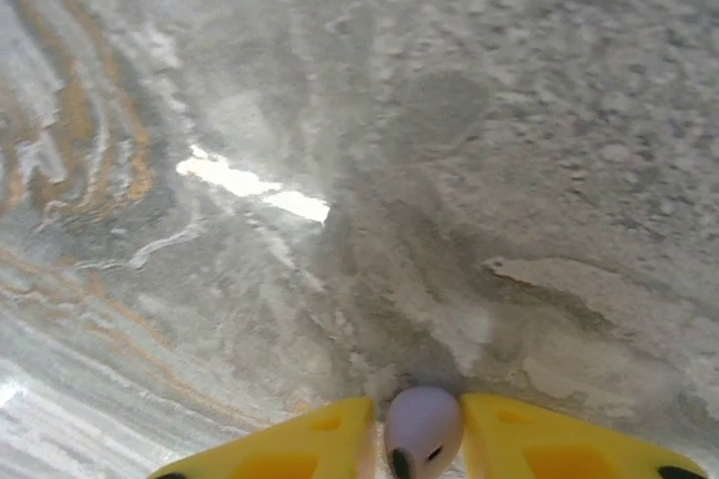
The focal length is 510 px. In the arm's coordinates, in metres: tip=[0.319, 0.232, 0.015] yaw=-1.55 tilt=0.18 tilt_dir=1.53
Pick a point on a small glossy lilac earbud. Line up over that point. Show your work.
Small glossy lilac earbud: at (423, 429)
Spot straight below the gripper: (421, 415)
Offset right in the picture ≈ 0.002 m
Offset up in the picture ≈ 0.006 m (measured parallel to the ground, though from here the point appears below the landing spot)
Picture right, in the arm's axes = (cos(yaw), sin(yaw)) = (cos(-1.55), sin(-1.55)) = (0.021, -1.000)
Picture up, in the arm's axes = (-sin(yaw), cos(yaw)) = (1.000, 0.021)
Move = offset right × picture right + offset up × picture up = 0.002 × (0.021, -1.000) + 0.006 × (1.000, 0.021) = (0.006, -0.002) m
New position = tip + move = (0.319, 0.232) + (0.006, -0.002) = (0.325, 0.230) m
Distance to move = √(0.006² + (-0.002)²) = 0.006 m
Lined up before the move (within 0.02 m)? 0.006 < 0.02, so yes
